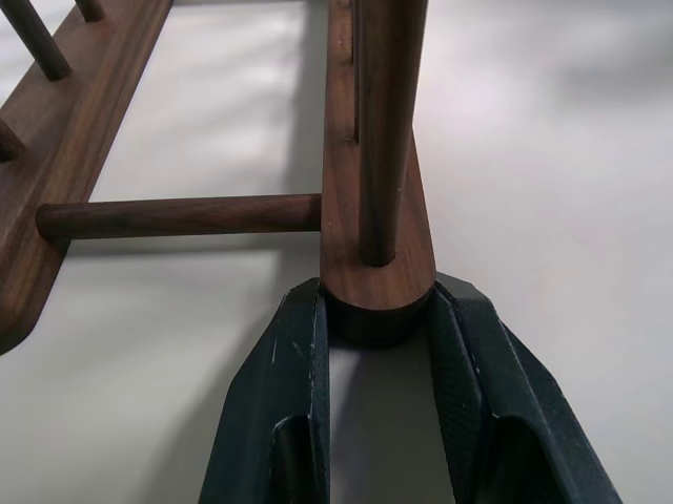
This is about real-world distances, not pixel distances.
measured distance the spot at pixel (401, 456) to the spot at pixel (485, 274):
2 inches
closest to lens, the spot at pixel (485, 274) or the spot at pixel (270, 109):
the spot at pixel (485, 274)
front-most of the spot at pixel (333, 461), the spot at pixel (285, 263):
the spot at pixel (333, 461)
the spot at pixel (164, 280) camera range:
4 inches
the spot at pixel (401, 456) depth (from camera):
3 inches
